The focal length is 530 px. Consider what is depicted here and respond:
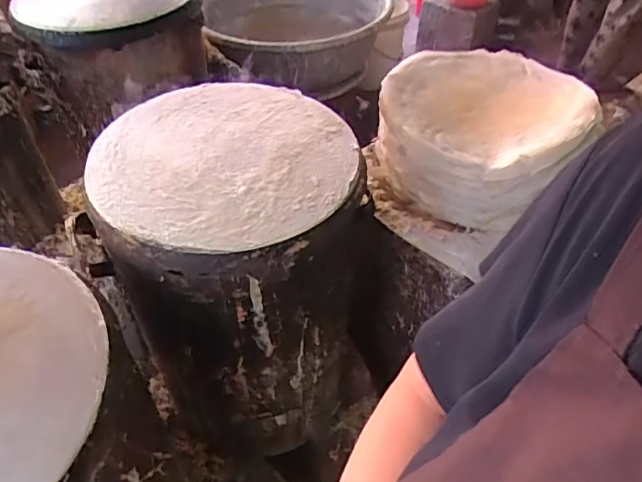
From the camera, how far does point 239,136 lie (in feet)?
2.50

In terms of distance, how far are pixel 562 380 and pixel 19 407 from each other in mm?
493

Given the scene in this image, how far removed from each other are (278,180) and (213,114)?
0.18 metres

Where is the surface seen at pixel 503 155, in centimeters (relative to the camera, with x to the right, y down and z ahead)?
(29.0, -13.7, 84.7)

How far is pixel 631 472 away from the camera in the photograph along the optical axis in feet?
0.61

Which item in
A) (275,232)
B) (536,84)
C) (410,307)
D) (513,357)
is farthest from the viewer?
(410,307)

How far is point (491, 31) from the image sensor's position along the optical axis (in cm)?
225.9

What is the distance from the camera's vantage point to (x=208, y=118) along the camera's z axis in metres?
0.80

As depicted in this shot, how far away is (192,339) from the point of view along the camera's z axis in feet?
2.51

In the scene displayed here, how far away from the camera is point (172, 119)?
2.579 feet

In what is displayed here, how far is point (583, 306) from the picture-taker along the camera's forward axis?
9.09 inches

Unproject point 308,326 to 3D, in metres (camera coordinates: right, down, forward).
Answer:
(-0.020, 0.130, 0.813)

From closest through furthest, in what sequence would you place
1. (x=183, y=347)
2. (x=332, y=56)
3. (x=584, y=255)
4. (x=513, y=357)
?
(x=584, y=255)
(x=513, y=357)
(x=183, y=347)
(x=332, y=56)

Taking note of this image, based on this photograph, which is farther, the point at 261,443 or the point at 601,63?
the point at 601,63

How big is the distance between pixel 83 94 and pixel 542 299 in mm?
1101

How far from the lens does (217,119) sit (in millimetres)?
798

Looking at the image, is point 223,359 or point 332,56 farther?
point 332,56

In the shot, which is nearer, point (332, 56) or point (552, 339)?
point (552, 339)

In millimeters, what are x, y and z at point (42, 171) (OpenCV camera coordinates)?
(-636, -159, 1216)

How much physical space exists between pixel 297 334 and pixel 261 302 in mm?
124

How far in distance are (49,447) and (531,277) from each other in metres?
0.46

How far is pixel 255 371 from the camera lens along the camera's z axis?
0.83 m

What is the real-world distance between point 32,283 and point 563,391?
57.2 cm
